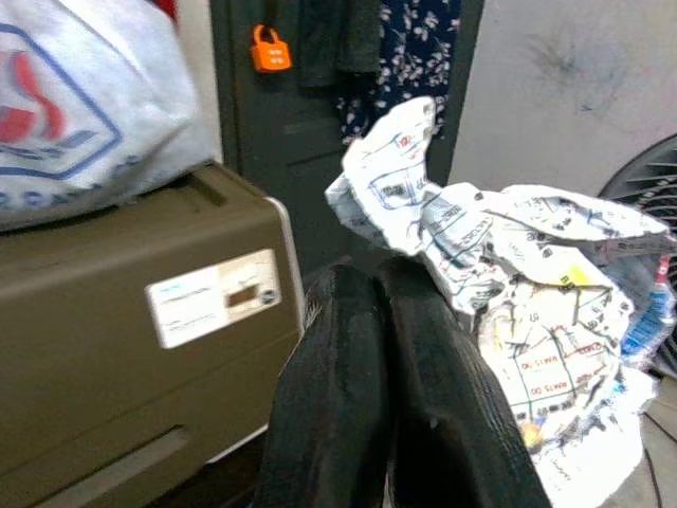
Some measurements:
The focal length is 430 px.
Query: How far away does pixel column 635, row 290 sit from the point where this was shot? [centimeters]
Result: Roughly 12.6 centimeters from the viewpoint.
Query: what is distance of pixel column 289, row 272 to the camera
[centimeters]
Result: Roughly 37.7 centimeters from the viewpoint.
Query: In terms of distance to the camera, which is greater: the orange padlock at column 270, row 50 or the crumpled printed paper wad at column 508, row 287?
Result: Farther: the orange padlock
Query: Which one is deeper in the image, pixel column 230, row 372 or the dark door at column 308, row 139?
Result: I think the dark door at column 308, row 139.
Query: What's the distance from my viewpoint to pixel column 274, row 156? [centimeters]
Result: Looks like 91.9 centimeters.
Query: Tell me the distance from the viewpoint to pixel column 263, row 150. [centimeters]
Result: The depth is 89.3 centimeters.
